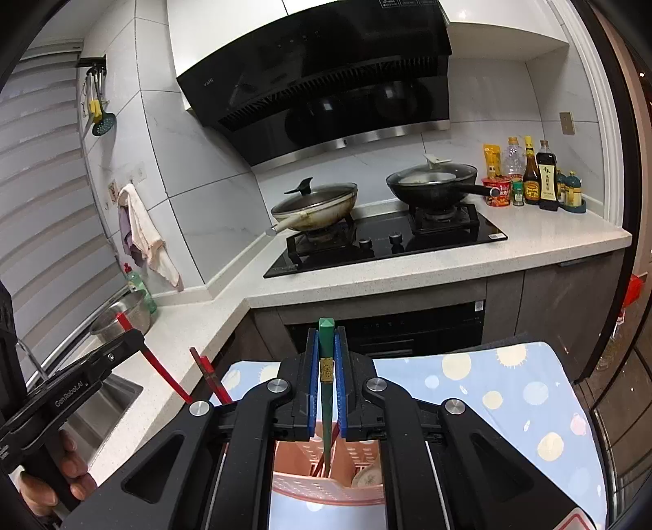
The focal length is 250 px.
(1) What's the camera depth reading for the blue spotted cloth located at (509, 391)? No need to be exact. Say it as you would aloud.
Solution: twenty-nine centimetres
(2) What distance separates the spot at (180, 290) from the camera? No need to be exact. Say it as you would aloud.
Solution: seventy-eight centimetres
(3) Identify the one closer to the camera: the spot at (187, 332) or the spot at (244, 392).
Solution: the spot at (244, 392)
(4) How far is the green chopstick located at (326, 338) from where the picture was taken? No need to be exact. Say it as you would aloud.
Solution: eleven centimetres
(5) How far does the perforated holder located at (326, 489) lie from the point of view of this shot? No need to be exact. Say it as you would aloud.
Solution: nineteen centimetres
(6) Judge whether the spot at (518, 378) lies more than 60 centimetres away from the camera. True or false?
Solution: false
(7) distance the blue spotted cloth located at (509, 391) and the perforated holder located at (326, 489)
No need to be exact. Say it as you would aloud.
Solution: thirty-one centimetres
